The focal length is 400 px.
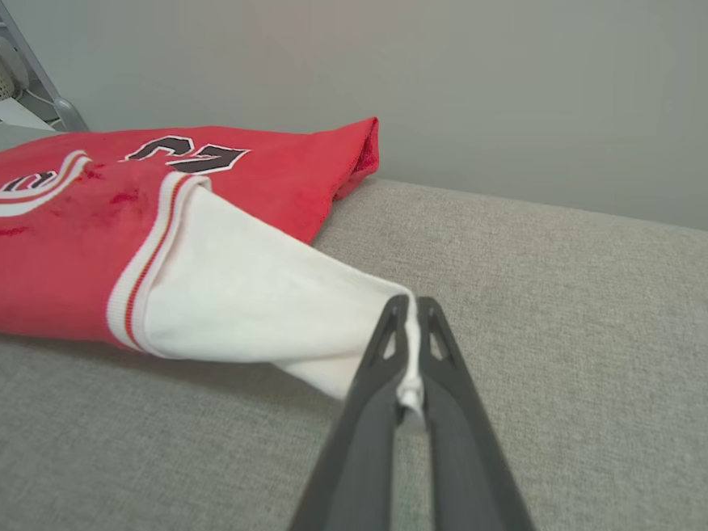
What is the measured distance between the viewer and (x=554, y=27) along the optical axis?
0.298 meters

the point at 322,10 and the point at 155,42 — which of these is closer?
the point at 322,10

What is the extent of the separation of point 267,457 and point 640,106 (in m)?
0.376

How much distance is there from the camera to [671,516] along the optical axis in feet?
0.424

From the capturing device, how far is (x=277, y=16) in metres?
0.400

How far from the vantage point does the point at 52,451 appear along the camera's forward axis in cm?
16.4

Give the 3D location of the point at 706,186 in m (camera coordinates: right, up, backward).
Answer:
(0.322, 0.073, -0.326)

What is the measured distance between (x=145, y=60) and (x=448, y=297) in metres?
0.525

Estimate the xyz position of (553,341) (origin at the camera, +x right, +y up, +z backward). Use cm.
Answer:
(9.5, -3.7, -18.0)

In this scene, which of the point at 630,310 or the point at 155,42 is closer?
the point at 630,310

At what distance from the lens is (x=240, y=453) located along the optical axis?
15.6 centimetres

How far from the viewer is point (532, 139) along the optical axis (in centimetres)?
37.2

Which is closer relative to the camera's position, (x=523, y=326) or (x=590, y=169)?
(x=523, y=326)

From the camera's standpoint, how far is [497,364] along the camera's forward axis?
173 mm

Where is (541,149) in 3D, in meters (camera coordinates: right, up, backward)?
(0.185, 0.114, -0.374)

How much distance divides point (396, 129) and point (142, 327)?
346 millimetres

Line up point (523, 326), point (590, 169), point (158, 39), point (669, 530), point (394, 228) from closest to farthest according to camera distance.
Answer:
point (669, 530) < point (523, 326) < point (394, 228) < point (590, 169) < point (158, 39)

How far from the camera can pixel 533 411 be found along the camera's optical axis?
15.9cm

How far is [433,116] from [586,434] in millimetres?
334

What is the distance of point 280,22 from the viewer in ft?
1.320

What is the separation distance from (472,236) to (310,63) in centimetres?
29.4

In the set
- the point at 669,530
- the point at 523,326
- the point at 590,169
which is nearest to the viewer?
the point at 669,530

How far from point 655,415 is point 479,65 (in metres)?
0.310
